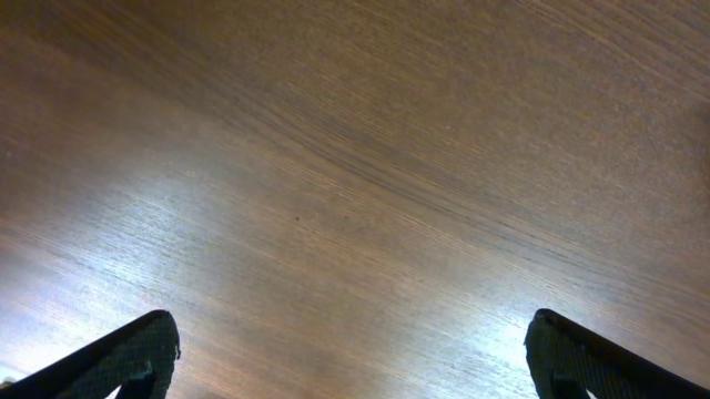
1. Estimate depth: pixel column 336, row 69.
0.277 metres.
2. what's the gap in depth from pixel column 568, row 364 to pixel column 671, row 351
0.255 metres.
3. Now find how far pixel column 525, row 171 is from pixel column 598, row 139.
0.058 metres.
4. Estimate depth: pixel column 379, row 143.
0.293 metres.
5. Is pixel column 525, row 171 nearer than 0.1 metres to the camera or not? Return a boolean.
False
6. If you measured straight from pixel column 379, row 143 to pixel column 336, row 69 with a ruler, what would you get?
0.067 metres.
